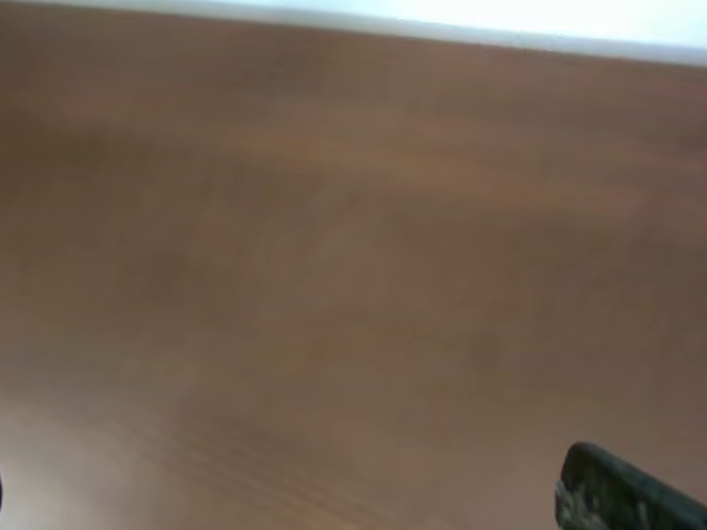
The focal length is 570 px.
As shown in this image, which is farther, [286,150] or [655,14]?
[286,150]

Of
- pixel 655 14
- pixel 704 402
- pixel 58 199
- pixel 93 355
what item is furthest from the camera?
pixel 58 199

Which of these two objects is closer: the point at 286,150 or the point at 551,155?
the point at 551,155

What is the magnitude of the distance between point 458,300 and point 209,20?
0.38 m

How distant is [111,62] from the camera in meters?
0.58

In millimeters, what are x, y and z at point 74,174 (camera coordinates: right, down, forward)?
(-283, -92, 548)

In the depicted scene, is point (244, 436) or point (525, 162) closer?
point (244, 436)

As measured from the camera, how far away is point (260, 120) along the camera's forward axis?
528 mm

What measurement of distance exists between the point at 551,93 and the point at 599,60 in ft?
0.15

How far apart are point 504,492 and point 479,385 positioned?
7.4cm

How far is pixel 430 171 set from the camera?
48.7 centimetres

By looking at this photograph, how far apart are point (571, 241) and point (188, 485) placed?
0.35 metres

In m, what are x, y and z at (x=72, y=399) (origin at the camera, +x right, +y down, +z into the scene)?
(-0.250, 0.120, 0.478)

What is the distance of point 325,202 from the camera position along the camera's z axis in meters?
0.49

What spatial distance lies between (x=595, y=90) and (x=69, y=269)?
0.49m

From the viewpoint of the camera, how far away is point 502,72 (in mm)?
501

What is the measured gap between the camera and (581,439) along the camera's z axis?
41.1 cm

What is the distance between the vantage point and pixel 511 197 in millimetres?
469

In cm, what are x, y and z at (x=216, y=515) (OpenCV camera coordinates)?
(-10.7, 19.6, 43.2)

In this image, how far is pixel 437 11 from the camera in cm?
48.8

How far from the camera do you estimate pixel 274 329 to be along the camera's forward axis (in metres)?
0.47

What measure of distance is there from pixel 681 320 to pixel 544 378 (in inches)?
3.92

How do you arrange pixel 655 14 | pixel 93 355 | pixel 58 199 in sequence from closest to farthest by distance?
pixel 655 14 < pixel 93 355 < pixel 58 199
